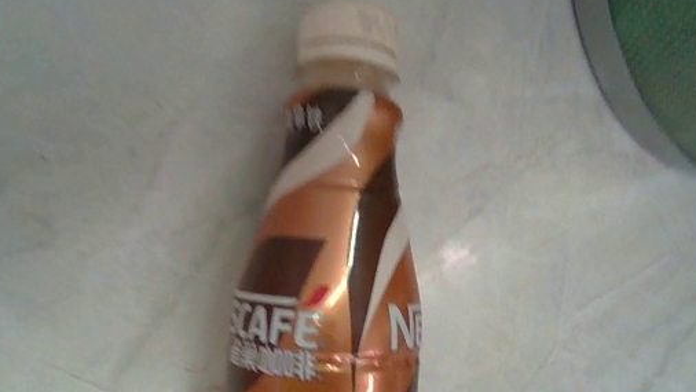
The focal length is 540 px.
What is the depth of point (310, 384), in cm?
13.9
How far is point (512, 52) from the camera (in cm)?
21.2
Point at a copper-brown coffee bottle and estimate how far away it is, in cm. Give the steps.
Pixel: (328, 352)
Edges: (241, 276), (417, 288)
Size in the image = sqrt((417 - 241)**2 + (288 - 276)**2) = 176 px
True size ~ 5.0 cm
Distance from the camera = focal length * true size / size in the image = 540 * 5.0 / 176 = 15.3 cm
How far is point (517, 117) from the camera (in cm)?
21.7
